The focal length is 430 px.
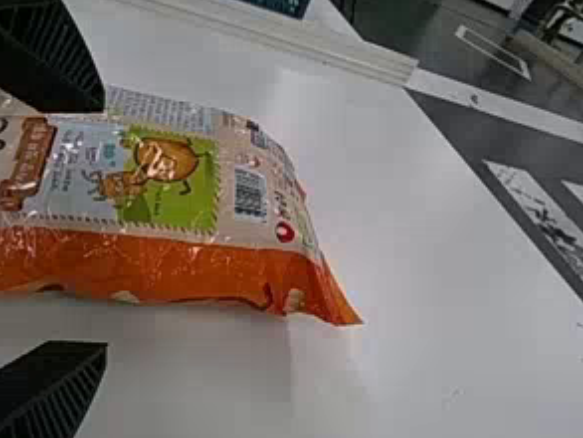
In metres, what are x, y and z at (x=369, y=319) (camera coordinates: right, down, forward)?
(0.051, 0.067, 0.291)

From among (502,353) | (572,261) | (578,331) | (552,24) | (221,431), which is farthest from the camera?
(552,24)

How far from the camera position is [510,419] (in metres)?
0.277

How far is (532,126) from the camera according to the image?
151.01 inches

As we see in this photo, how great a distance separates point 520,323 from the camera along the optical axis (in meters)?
0.356

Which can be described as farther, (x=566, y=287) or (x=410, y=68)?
(x=410, y=68)

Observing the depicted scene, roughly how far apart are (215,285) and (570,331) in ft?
1.047

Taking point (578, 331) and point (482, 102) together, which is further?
point (482, 102)

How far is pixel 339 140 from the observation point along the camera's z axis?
0.476 metres

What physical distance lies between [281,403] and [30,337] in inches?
5.01

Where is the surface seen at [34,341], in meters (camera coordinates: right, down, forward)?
(-0.121, 0.058, 0.194)

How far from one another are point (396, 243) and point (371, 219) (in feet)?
0.101

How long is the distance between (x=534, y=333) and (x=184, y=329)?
28.1 cm

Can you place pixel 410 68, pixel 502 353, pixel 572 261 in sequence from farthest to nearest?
pixel 572 261, pixel 410 68, pixel 502 353

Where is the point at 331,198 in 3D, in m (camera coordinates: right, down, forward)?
(0.034, -0.018, 0.384)

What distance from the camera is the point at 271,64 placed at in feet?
1.848

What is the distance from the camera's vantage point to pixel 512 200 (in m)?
2.523

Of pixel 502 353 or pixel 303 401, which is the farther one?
pixel 502 353

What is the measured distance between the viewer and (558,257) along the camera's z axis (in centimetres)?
221.8

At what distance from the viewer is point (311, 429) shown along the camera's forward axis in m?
0.219

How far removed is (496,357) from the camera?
0.315m

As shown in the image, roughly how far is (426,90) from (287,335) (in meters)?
3.506

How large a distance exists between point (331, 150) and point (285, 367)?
0.868 feet
